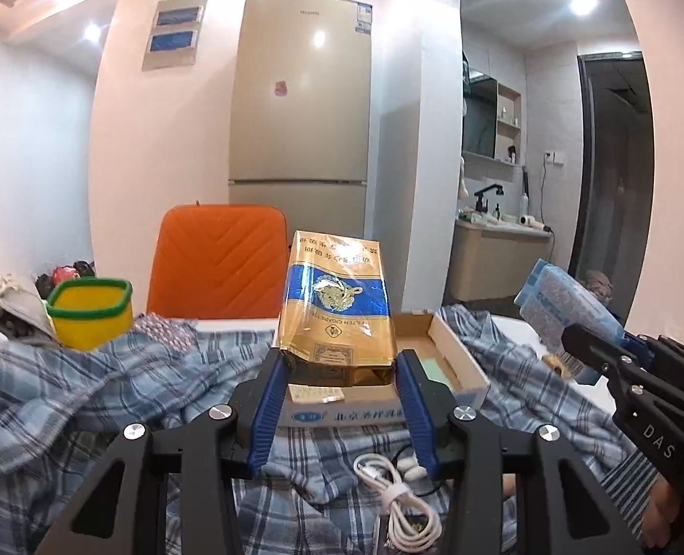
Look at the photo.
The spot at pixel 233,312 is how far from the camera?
It's about 66.5cm away.
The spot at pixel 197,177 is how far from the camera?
It's about 134.4cm away.
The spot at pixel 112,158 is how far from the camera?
It's about 115.8cm away.
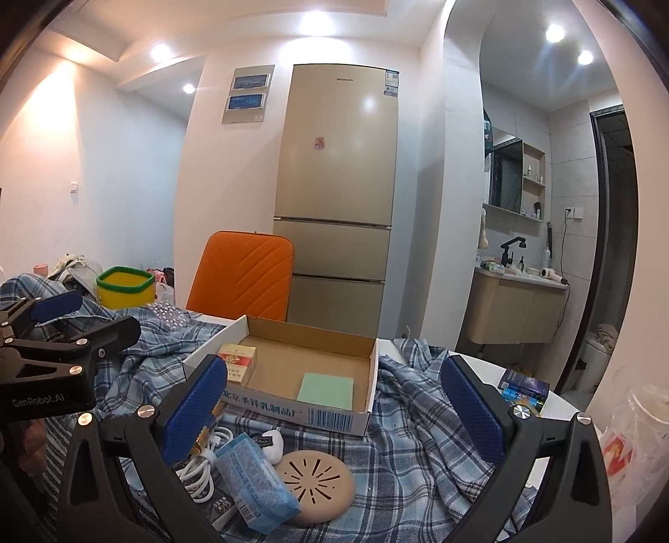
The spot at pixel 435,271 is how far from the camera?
It's about 118.2cm away.
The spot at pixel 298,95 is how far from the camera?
It's about 94.6cm away.
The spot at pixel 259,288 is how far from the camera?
It's about 70.1cm away.
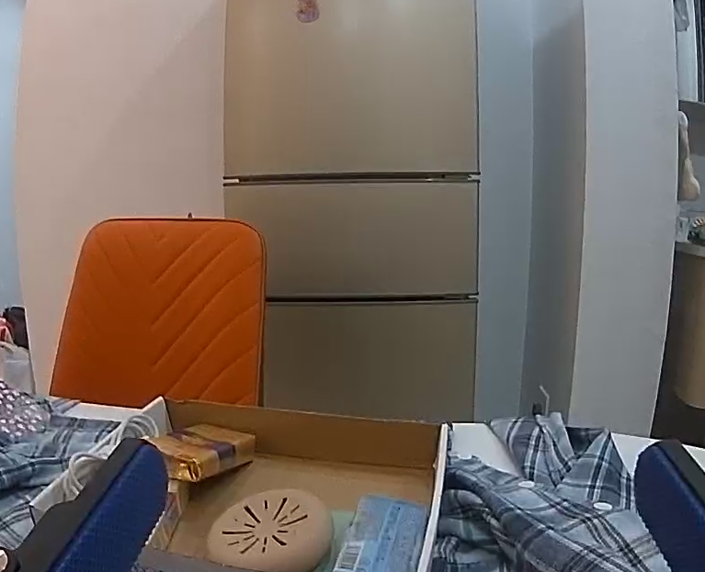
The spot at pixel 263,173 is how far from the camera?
It's about 109.9cm away.
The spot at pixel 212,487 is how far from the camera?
It's about 39.1cm away.
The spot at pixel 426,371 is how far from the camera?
It's about 115.4cm away.
